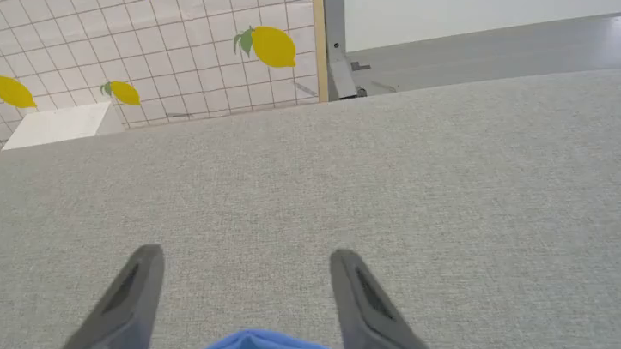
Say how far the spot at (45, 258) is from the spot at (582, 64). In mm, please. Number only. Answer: 1262
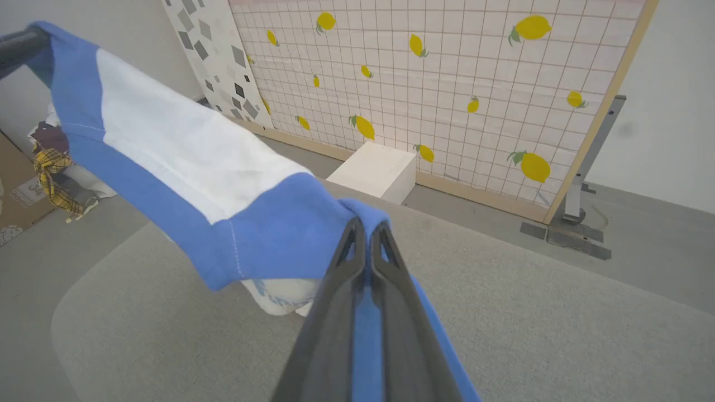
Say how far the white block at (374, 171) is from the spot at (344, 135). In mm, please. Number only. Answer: 282
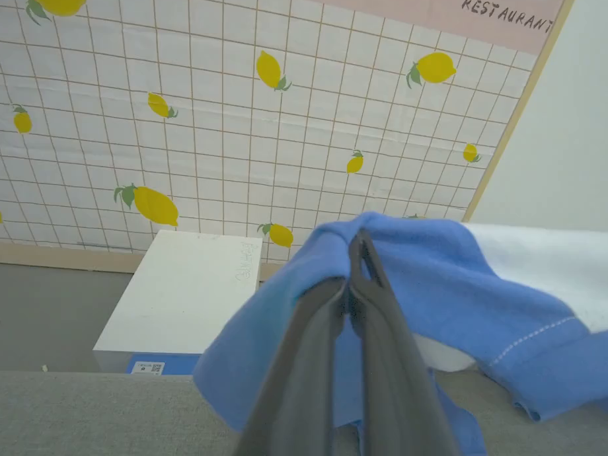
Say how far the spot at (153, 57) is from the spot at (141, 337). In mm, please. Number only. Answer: 446
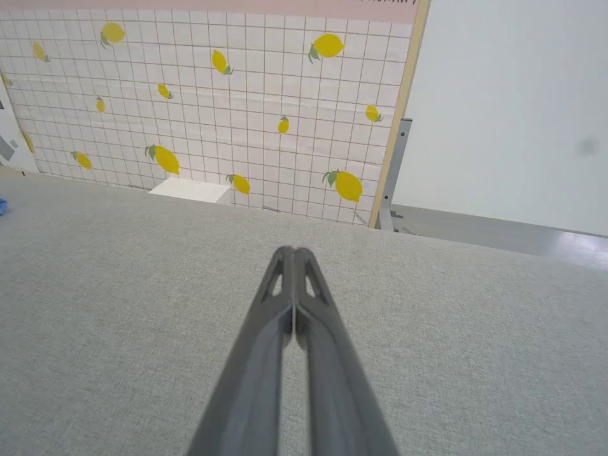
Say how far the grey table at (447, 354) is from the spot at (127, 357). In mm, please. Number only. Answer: 259
